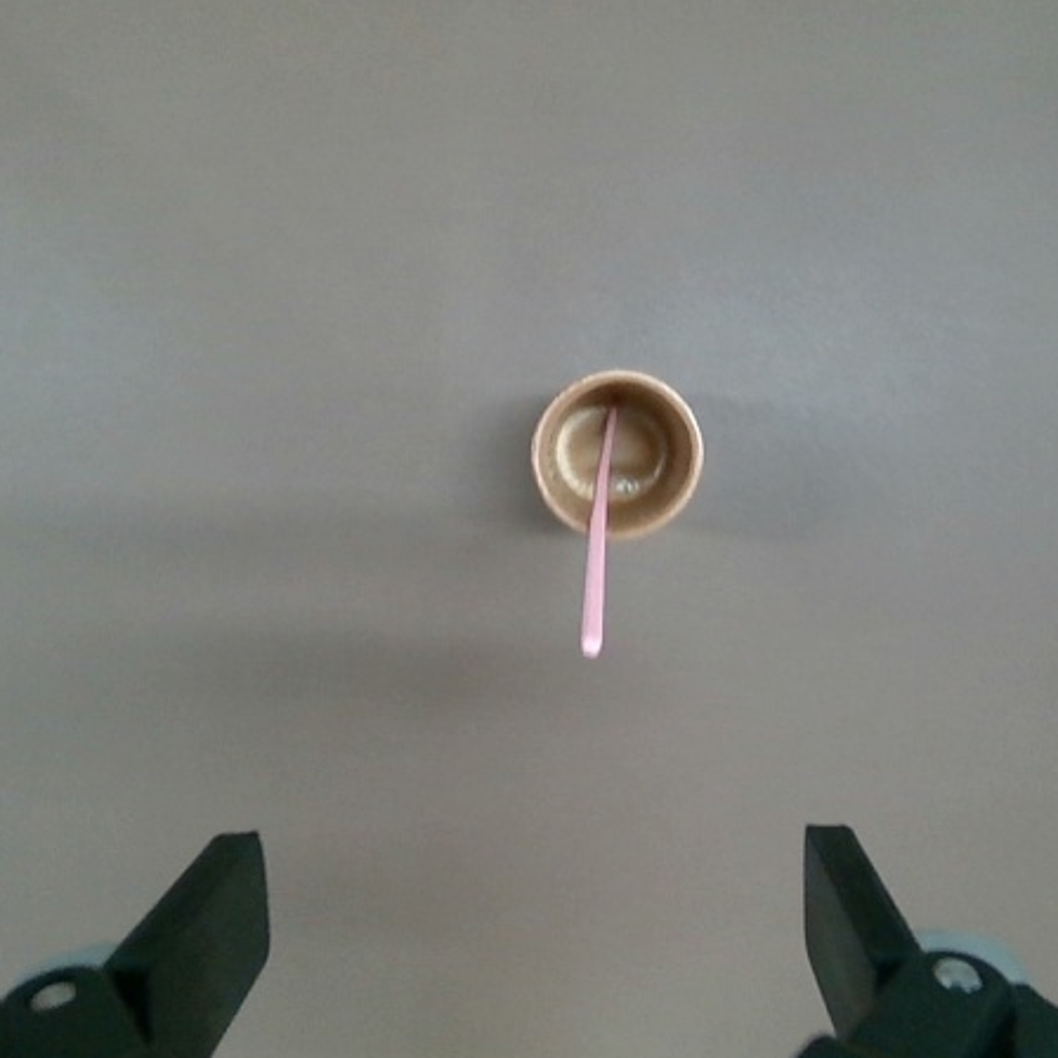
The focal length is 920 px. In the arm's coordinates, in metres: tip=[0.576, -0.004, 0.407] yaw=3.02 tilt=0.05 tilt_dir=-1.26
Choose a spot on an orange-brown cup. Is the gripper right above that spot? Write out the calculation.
Orange-brown cup: at (655, 449)
Where the gripper would land: (586, 561)
Offset right in the image ≈ 0.043 m
Offset up in the image ≈ 0.068 m
Image right, in the arm's axes = (cos(yaw), sin(yaw)) = (cos(3.02), sin(3.02)) = (-0.993, 0.121)
Image up, in the arm's axes = (-sin(yaw), cos(yaw)) = (-0.121, -0.993)
Move = offset right × image right + offset up × image up = 0.043 × (-0.993, 0.121) + 0.068 × (-0.121, -0.993) = (-0.051, -0.062) m
Target = tip + move = (0.576, -0.004) + (-0.051, -0.062) = (0.525, -0.066) m
Distance to move = √((-0.051)² + (-0.062)²) = 0.080 m
Lined up (within 0.02 m)? 0.080 ≥ 0.02, so no
